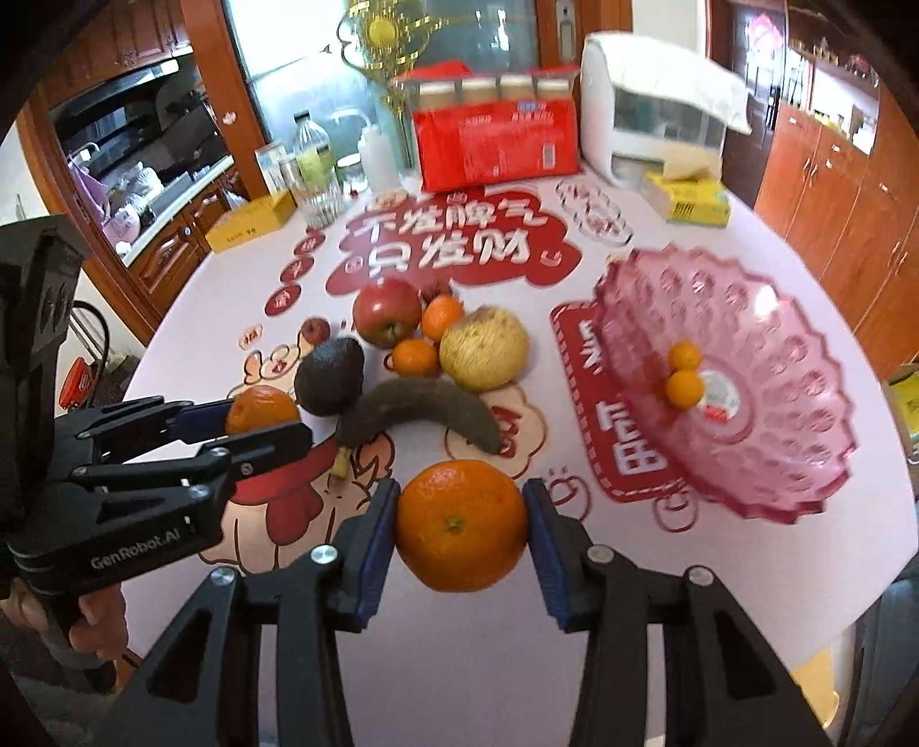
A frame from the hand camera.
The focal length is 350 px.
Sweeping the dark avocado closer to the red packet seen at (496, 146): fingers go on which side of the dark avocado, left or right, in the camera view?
left
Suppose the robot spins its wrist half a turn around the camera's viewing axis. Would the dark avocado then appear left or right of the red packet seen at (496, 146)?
right
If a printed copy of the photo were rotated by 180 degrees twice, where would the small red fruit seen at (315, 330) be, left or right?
left
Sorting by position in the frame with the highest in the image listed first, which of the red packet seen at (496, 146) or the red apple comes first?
the red packet
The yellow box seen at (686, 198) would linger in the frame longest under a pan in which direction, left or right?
right
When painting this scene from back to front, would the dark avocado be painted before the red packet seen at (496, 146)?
no
